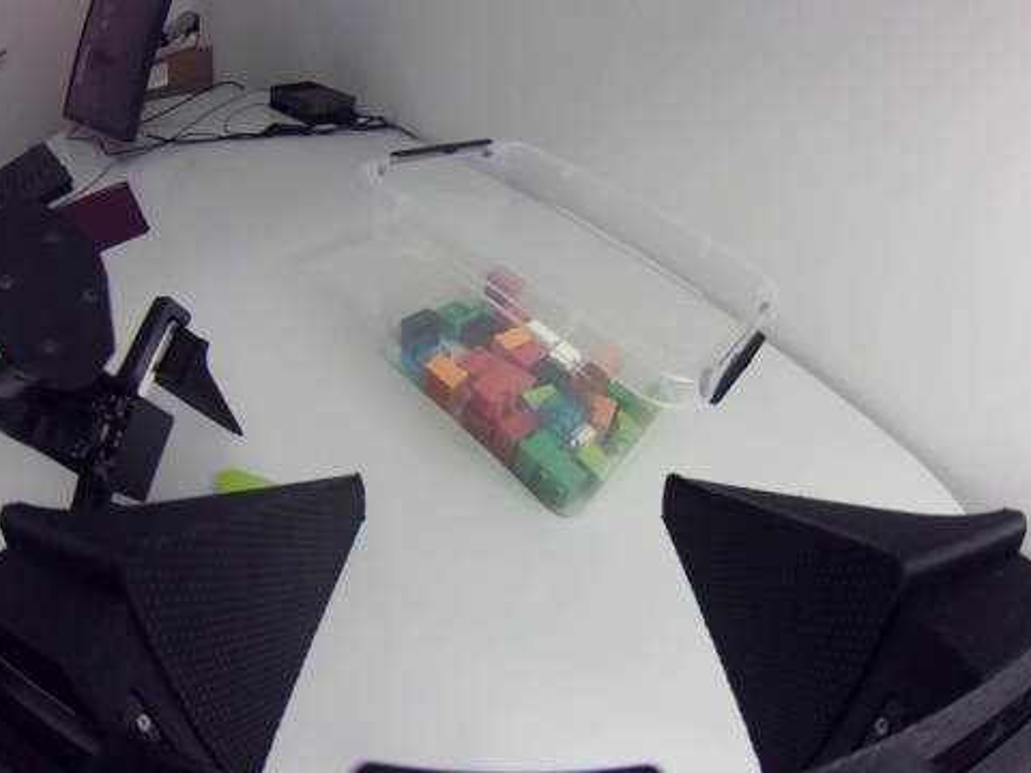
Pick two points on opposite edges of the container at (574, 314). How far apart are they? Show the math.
Physical size ~ 23.6 cm
Edges: (434, 401), (622, 192)
Apparent size = sqrt((622 - 434)**2 + (401 - 192)**2) = 281 px
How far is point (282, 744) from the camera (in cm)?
18.8
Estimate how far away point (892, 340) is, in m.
0.497
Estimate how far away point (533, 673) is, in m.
0.259
